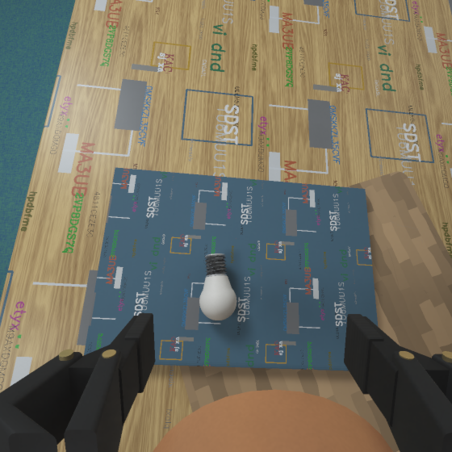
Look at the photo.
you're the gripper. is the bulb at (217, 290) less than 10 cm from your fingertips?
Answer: Yes.
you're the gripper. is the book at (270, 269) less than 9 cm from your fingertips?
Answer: No.
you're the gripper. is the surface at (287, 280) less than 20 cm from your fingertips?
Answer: Yes.
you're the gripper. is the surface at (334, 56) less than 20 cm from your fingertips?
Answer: No.
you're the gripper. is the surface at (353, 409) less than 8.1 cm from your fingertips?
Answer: No.
